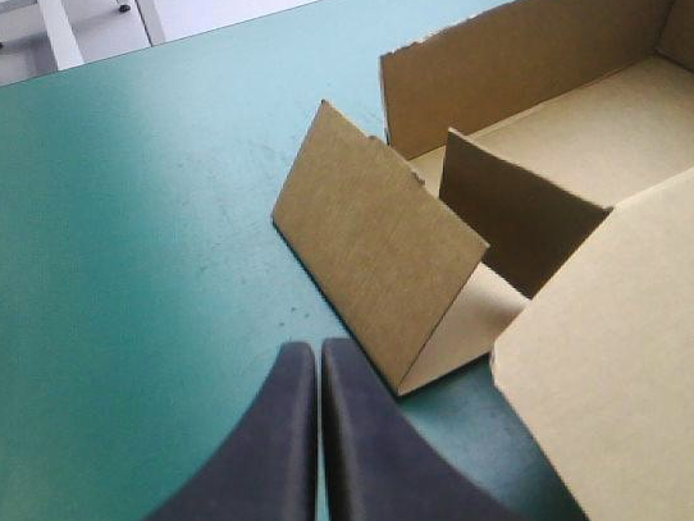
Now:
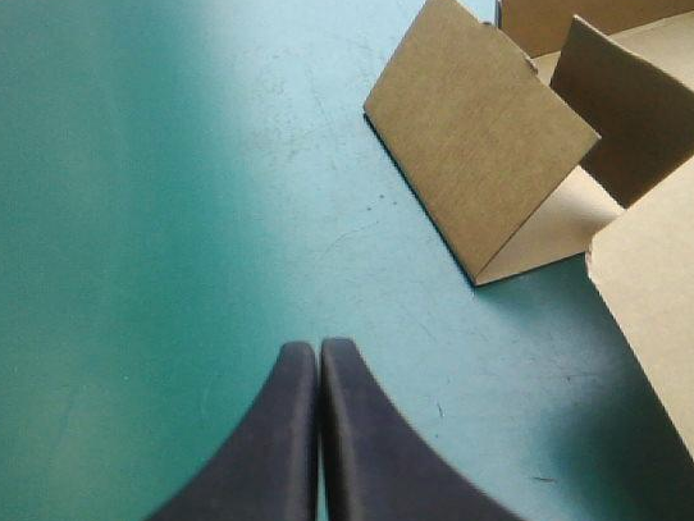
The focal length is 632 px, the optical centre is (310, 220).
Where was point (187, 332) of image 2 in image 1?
[99, 487]
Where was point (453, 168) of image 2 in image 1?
[360, 277]
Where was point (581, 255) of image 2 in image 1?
[488, 359]
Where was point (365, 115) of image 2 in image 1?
[273, 224]
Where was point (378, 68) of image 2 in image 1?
[282, 169]
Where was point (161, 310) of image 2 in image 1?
[70, 464]
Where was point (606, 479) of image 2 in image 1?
out of view
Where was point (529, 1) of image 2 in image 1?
[415, 103]
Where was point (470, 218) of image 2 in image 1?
[380, 328]
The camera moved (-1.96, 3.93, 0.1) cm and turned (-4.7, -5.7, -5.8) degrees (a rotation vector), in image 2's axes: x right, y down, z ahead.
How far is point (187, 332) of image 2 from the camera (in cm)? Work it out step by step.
In image 1: (99, 487)
Lens distortion: small
Corrected for the turn = (99, 487) rotated by (4.7, 5.7, 5.8) degrees = (150, 403)
Shift in y = 403 - 332 = 71 px
Pixels from centre = 403 - 220 = 183 px
Depth = (focal length * move down - pixels from centre * move ahead) / shift = (632 * 3.93 - 183 * 0.1) / 71 = (2483.76 - 18.3) / 71 = 2465.46 / 71 = 34.7 cm
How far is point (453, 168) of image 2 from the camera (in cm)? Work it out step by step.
In image 1: (360, 277)
Lens distortion: small
Corrected for the turn = (360, 277) rotated by (4.7, 5.7, 5.8) degrees = (420, 233)
Shift in y = 233 - 168 = 65 px
Pixels from centre = 233 - 220 = 13 px
Depth = (focal length * move down - pixels from centre * move ahead) / shift = (632 * 3.93 - 13 * 0.1) / 65 = (2483.76 - 1.3) / 65 = 2482.46 / 65 = 38.2 cm
